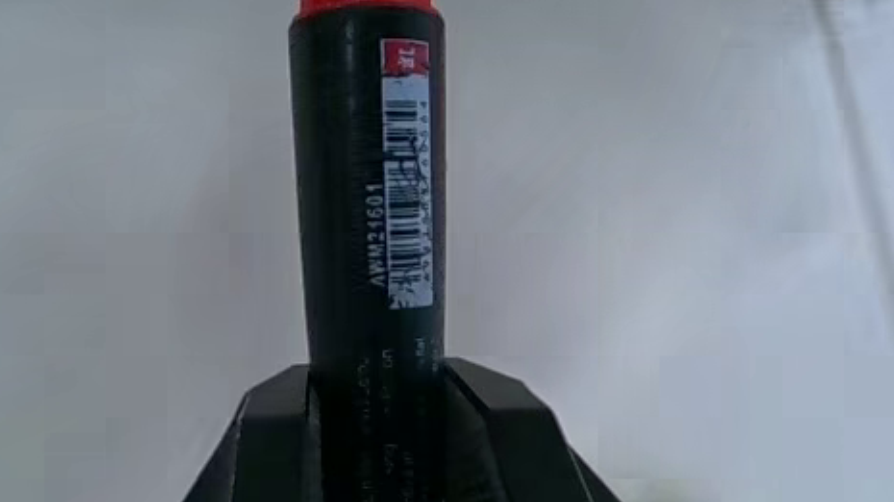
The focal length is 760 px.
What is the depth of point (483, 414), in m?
0.080
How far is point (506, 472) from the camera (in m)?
0.070
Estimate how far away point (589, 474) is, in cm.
7.5
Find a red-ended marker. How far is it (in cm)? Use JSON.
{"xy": [366, 37], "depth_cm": 8.1}
